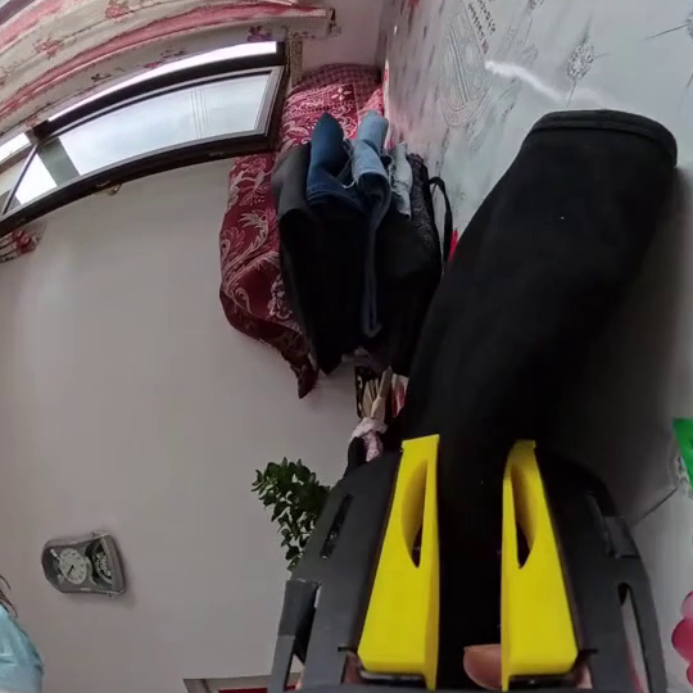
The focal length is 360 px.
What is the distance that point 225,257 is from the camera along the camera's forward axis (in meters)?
1.350

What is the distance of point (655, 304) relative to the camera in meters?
0.124

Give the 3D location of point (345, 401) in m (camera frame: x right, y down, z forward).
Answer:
(-0.006, 0.227, 1.536)

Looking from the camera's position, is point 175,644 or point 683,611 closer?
point 683,611

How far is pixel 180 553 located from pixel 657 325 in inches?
70.09

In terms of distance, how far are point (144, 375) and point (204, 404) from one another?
339mm

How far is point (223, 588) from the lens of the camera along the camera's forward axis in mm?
1338

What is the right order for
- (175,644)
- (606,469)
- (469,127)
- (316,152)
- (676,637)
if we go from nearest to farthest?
(676,637)
(606,469)
(469,127)
(316,152)
(175,644)

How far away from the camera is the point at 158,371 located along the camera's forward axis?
1.591 metres

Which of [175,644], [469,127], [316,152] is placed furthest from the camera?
[175,644]

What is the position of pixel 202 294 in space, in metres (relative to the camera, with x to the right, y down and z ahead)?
(-0.672, -0.260, 1.684)

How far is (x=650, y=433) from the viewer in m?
0.119

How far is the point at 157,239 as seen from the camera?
1.755m

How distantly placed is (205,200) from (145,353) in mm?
781

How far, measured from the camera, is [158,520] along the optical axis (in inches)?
55.74

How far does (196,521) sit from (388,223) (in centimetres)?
146.0

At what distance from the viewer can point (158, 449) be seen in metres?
1.501

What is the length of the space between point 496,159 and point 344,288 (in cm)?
29.8

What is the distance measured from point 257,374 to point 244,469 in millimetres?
403

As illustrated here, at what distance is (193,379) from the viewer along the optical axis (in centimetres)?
158.5

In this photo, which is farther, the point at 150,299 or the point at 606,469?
the point at 150,299

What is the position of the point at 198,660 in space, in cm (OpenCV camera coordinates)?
(-82.9, 135.4, 124.0)

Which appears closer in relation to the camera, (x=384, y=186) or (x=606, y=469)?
(x=606, y=469)
